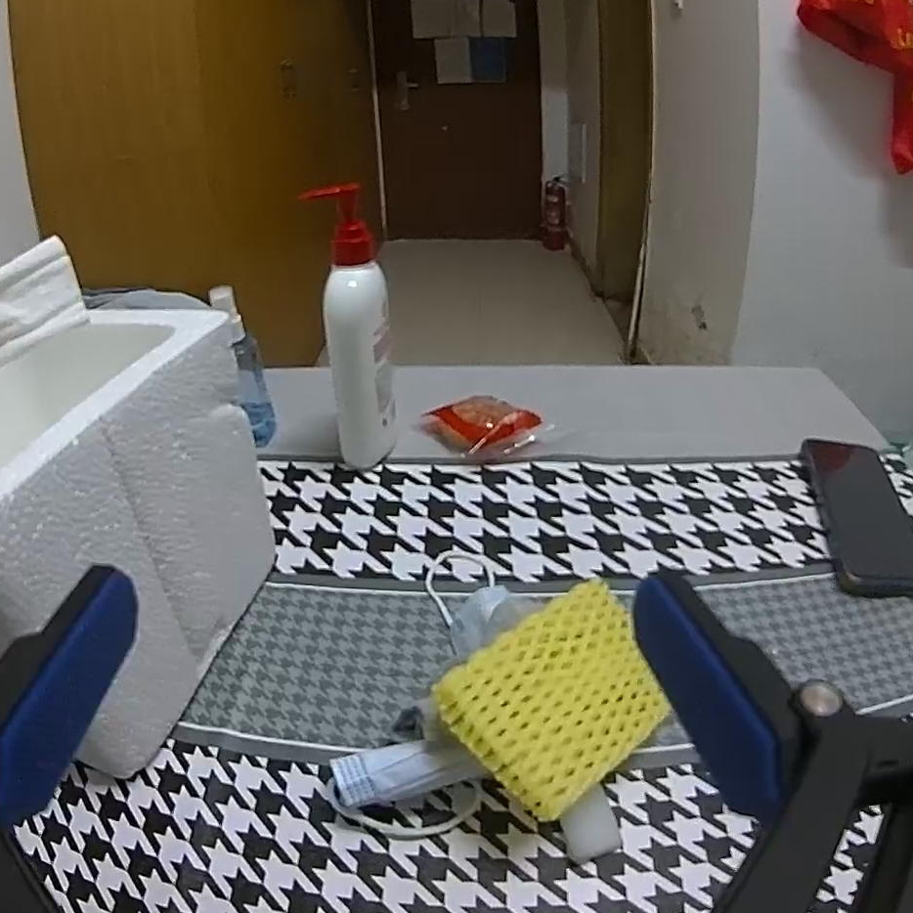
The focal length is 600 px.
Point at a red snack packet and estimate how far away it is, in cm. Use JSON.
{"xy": [485, 423], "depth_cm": 44.2}
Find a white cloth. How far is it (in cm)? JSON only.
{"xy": [11, 312], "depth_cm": 22.7}
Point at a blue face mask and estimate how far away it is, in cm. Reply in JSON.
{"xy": [411, 770], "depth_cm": 19.8}
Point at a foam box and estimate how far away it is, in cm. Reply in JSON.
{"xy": [109, 476], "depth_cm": 20.9}
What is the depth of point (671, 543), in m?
0.343
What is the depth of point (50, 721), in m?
0.070
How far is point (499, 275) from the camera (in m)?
3.227
